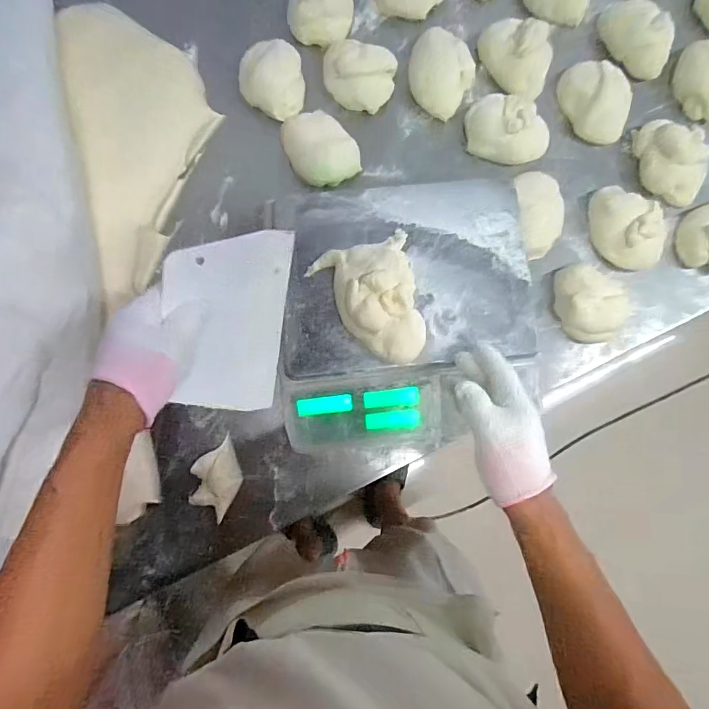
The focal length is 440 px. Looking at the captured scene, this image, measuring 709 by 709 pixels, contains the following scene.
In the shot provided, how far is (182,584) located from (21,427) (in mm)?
272

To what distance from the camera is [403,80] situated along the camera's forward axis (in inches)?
26.97

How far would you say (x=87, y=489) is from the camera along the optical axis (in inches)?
13.19

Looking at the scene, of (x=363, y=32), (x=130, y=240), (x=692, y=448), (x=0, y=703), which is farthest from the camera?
(x=692, y=448)

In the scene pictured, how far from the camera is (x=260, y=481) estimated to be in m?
0.609

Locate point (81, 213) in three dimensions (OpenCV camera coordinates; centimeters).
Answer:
(-35.3, -18.3, 57.0)

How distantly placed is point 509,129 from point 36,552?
0.732 m

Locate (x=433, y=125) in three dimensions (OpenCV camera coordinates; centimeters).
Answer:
(12.3, -35.5, 68.4)

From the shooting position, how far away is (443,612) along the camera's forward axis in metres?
0.470

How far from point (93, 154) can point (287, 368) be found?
0.393 metres

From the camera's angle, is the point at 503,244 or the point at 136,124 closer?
the point at 503,244

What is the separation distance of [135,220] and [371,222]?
33.9cm

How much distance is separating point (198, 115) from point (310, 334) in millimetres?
415

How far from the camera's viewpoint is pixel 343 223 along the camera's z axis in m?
0.548

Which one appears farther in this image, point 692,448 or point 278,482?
point 692,448

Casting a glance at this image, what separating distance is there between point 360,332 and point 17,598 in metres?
0.366

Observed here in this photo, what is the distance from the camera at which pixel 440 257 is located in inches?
21.40

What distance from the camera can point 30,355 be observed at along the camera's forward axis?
1.651 ft

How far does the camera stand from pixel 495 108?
65.0 centimetres

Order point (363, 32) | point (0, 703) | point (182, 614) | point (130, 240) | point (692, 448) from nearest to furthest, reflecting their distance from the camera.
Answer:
1. point (0, 703)
2. point (182, 614)
3. point (130, 240)
4. point (363, 32)
5. point (692, 448)

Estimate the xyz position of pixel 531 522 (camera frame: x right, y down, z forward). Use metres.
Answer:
(0.152, 0.145, 0.380)

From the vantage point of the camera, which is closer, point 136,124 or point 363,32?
point 136,124

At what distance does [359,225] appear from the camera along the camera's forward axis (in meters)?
0.549
